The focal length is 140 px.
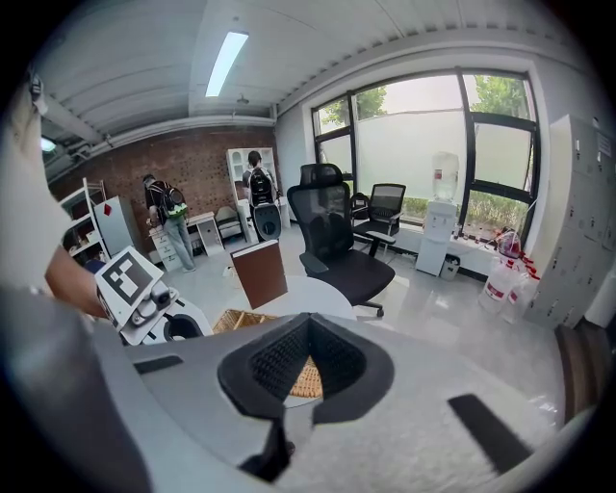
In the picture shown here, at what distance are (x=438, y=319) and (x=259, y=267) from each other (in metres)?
1.517

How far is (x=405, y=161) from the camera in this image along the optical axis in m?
1.749

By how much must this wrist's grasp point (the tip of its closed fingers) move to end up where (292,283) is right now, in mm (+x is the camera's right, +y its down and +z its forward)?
(-76, 128, 502)

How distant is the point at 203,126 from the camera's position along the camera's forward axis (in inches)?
81.87

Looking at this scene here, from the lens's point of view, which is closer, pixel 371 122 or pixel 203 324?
pixel 203 324

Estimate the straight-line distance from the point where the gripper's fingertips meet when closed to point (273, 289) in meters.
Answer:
0.442

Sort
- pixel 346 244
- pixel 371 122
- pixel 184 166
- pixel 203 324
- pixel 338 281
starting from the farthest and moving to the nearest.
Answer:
pixel 184 166, pixel 371 122, pixel 346 244, pixel 338 281, pixel 203 324

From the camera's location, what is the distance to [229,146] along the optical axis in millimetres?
2605

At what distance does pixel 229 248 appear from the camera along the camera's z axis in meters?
2.680

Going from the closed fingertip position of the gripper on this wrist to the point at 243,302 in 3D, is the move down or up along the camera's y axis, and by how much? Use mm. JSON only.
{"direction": "down", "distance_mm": 185}

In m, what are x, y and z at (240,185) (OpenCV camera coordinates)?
(-1.538, -1.219, 2.842)

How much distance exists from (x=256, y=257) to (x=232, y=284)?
1569mm

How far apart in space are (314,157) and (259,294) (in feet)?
10.150

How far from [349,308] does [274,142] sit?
4057 mm

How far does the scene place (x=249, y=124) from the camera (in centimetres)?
262.1

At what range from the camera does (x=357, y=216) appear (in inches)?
91.79

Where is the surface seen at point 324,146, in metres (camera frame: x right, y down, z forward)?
(0.283, -1.977, 2.705)

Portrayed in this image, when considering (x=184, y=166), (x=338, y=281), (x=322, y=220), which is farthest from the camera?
(x=184, y=166)

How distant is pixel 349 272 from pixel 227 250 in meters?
2.499

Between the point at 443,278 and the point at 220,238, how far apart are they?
366.3cm

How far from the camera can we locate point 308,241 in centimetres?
104.0

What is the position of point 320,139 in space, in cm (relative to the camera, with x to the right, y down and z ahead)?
(20.0, -210.6, 261.6)

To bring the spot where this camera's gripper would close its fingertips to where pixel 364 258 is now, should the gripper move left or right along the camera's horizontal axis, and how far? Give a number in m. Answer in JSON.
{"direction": "right", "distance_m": 0.420}

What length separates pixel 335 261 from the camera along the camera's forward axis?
1.099 meters

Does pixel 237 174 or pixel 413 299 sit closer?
pixel 413 299

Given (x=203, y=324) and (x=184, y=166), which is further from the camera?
(x=184, y=166)

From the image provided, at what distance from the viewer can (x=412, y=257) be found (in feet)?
5.988
